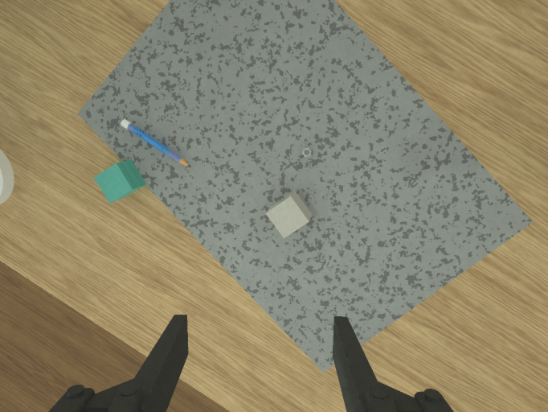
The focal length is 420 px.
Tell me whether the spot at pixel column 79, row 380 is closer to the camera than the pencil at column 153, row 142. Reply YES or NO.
NO
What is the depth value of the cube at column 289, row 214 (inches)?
approx. 18.2 inches
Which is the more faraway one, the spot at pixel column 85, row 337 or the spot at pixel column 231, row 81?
the spot at pixel column 85, row 337
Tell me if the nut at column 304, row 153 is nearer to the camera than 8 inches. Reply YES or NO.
NO
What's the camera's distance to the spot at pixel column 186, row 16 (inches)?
approx. 18.5 inches
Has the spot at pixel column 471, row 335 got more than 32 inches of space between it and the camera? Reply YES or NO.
NO
